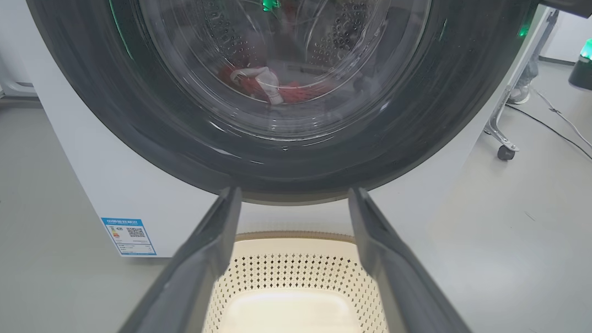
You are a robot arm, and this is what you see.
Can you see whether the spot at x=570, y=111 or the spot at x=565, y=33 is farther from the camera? the spot at x=565, y=33
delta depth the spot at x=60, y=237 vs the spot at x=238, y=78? roughly 14.6 centimetres
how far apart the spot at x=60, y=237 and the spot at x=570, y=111 roughly 227.2 centimetres
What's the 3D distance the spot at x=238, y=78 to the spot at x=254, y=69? roughly 2.7 centimetres
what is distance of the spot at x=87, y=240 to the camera roughly 53.2 centimetres
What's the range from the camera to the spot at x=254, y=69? roughly 38.2 centimetres
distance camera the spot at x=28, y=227 roughly 54.1 centimetres
